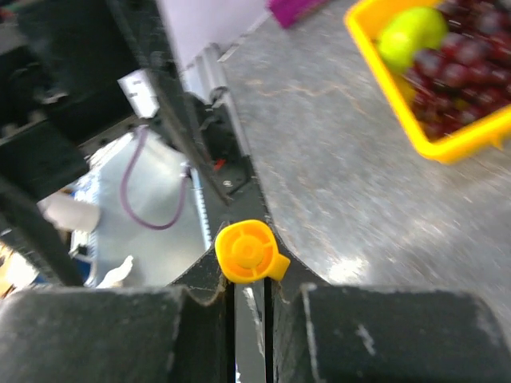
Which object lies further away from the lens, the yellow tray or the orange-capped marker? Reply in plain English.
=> For the yellow tray versus the orange-capped marker, the deeper object is the yellow tray.
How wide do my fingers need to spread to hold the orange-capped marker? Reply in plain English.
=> The physical width of the orange-capped marker comes out to 0.017 metres.
